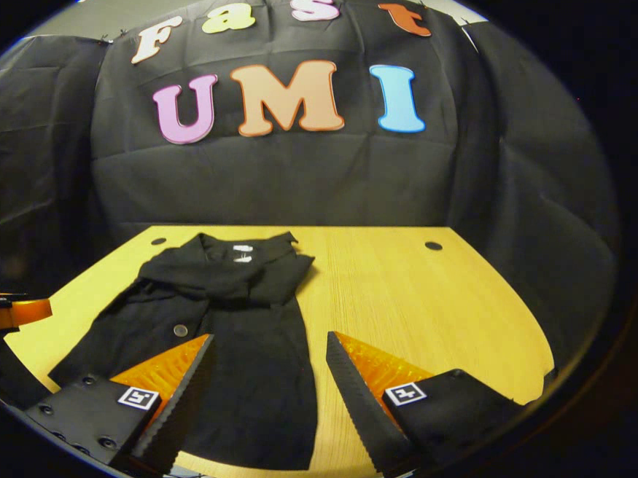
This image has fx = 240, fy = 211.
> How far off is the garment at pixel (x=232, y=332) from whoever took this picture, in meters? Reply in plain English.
Maybe 0.315 m.
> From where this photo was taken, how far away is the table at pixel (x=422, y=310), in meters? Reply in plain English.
0.393 m or so.
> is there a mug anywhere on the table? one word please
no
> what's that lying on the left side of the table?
a black piece of clothing
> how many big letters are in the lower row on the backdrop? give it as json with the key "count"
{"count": 3}
